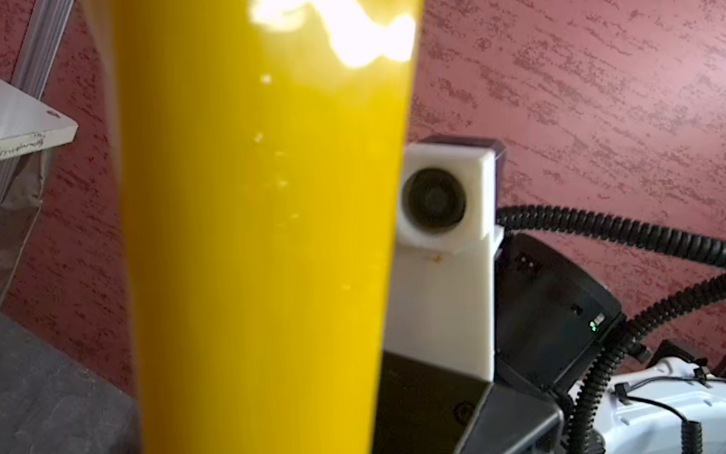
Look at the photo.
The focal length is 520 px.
- Depth-wise, the surface at column 512, row 424 or the surface at column 491, row 76: which comes first?
(A) the surface at column 491, row 76 (B) the surface at column 512, row 424
- (B)
- Checking: how far is the surface at column 23, row 352 from my camera right now?
(A) 25.7 inches (B) 36.3 inches
- (A)
- whats closer to the camera the surface at column 44, row 276 or the surface at column 33, row 399
(A) the surface at column 33, row 399 (B) the surface at column 44, row 276
- (A)
- Please identify which of the surface at column 239, row 47 and the surface at column 39, row 112 is nearest the camera.
(A) the surface at column 239, row 47 (B) the surface at column 39, row 112
- (A)
- Please determine how far apart the surface at column 44, row 276 and the surface at column 491, row 76 are.
(A) 27.8 inches (B) 13.1 inches
- (A)
